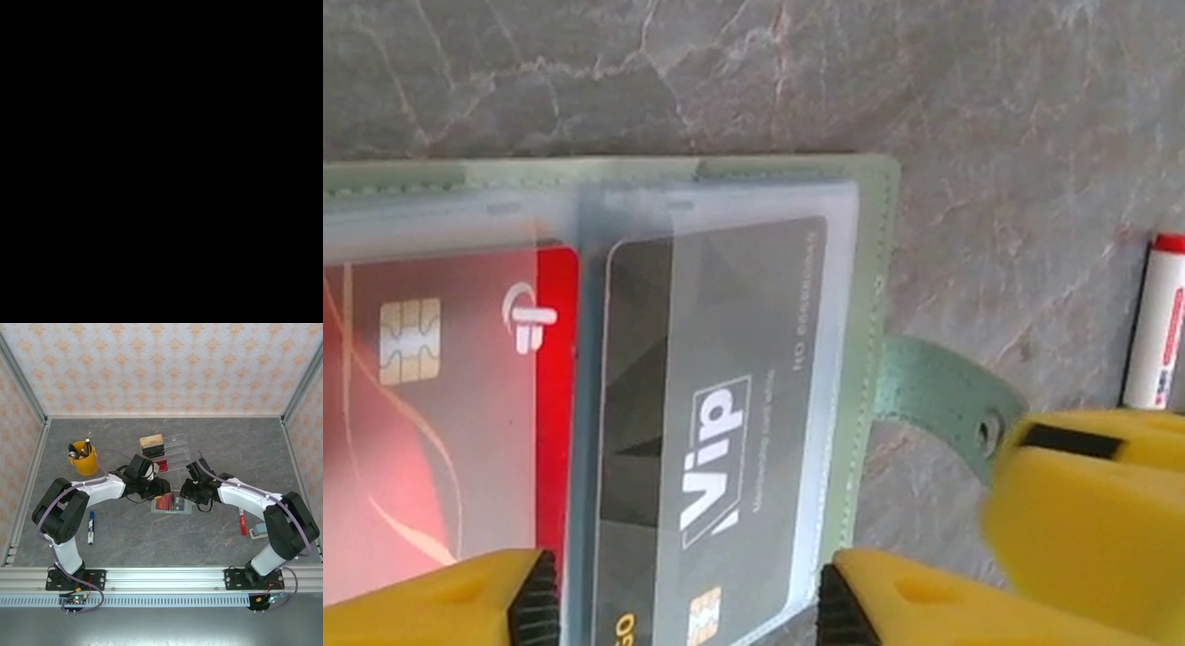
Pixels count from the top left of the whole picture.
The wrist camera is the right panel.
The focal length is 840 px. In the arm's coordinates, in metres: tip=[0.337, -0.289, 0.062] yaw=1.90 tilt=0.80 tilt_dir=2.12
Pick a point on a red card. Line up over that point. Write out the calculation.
Red card: pixel (349, 427)
Spot straight below the gripper: (491, 461)
Gap right in the picture: about -0.019 m
Gap up in the picture: about 0.012 m
Picture right, in the arm's axes = (cos(yaw), sin(yaw)) = (cos(1.90), sin(1.90)) = (-0.323, 0.946)
Picture up, in the arm's axes = (-sin(yaw), cos(yaw)) = (-0.946, -0.323)
Move = gap right * picture right + gap up * picture up = -0.019 * (-0.323, 0.946) + 0.012 * (-0.946, -0.323) = (-0.005, -0.022) m
Goal = tip + move = (0.337, -0.289) + (-0.005, -0.022) = (0.332, -0.311) m
Length of the move = sqrt((-0.005)^2 + (-0.022)^2) = 0.023 m
Already lined up (within 0.02 m)? 0.023 >= 0.02, so no
